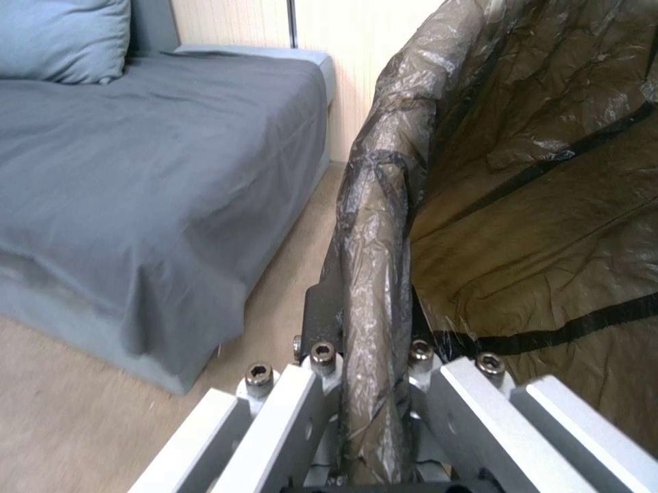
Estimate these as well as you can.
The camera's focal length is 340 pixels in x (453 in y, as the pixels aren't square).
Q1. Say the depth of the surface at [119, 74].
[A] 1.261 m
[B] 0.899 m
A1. B

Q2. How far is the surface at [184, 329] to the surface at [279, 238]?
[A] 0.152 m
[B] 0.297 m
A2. B

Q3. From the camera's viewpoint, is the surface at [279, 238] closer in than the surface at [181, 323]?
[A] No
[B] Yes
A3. A

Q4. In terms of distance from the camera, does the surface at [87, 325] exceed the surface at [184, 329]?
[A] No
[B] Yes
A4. B

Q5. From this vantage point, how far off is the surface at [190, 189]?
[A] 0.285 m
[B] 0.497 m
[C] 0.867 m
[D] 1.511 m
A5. B

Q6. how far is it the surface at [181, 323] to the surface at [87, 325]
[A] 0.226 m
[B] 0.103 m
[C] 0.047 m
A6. A

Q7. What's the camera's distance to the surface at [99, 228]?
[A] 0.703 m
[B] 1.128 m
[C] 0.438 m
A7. C

